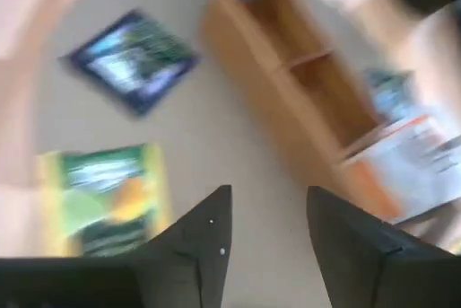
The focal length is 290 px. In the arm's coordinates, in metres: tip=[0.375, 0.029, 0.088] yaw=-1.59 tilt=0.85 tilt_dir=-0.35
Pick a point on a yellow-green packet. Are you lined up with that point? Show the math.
Yellow-green packet: pixel (106, 206)
Going straight down, the gripper lands at: (208, 234)
Gap right in the picture ≈ -0.066 m
Gap up in the picture ≈ 0.012 m
Picture right, in the arm's axes = (cos(yaw), sin(yaw)) = (cos(-1.59), sin(-1.59)) = (-0.019, -1.000)
Picture up, in the arm's axes = (-sin(yaw), cos(yaw)) = (1.000, -0.019)
Move = gap right × picture right + gap up × picture up = -0.066 × (-0.019, -1.000) + 0.012 × (1.000, -0.019) = (0.013, 0.066) m
Target = tip + move = (0.375, 0.029) + (0.013, 0.066) = (0.388, 0.095) m
Length of the move = √(0.013² + 0.066²) = 0.067 m
Lined up (within 0.02 m)? 0.067 ≥ 0.02, so no
